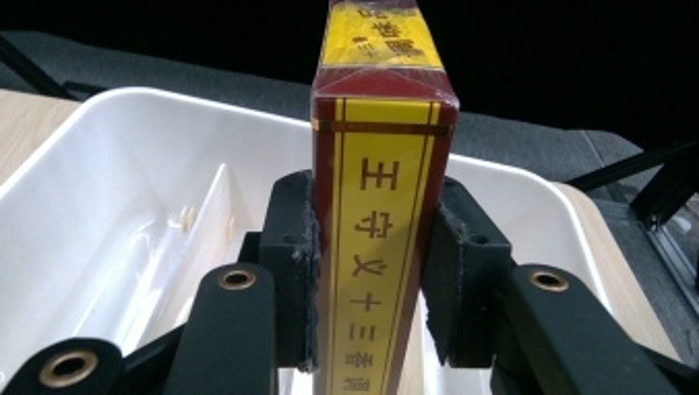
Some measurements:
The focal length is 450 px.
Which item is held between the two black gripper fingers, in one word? box
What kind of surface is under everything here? a light wood-look tabletop
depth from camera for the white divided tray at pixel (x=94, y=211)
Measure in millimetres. 218 mm
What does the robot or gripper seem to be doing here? picking up or placing a packaged item
